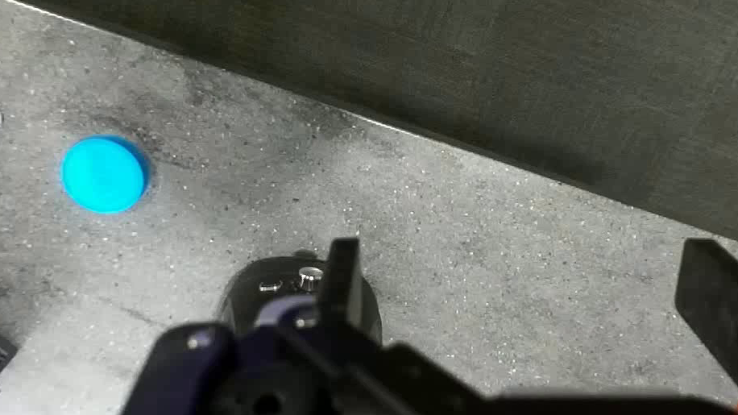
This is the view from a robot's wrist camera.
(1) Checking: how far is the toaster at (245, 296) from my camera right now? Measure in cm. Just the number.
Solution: 54.6
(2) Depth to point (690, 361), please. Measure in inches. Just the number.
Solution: 27.3
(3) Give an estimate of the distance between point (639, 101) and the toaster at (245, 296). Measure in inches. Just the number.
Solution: 54.3
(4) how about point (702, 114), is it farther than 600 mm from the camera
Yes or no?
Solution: Yes.
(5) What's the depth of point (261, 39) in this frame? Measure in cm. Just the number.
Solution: 147.7
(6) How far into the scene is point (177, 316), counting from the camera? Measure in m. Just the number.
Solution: 0.629
